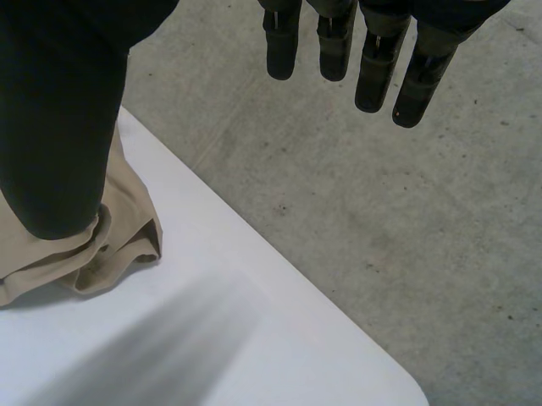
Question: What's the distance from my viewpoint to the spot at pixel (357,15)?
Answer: Approximately 59.8 cm.

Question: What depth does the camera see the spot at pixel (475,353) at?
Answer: Approximately 61.1 cm.

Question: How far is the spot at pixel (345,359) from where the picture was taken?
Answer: Approximately 53.4 cm.

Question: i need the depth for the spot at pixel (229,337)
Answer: Approximately 39.3 cm.

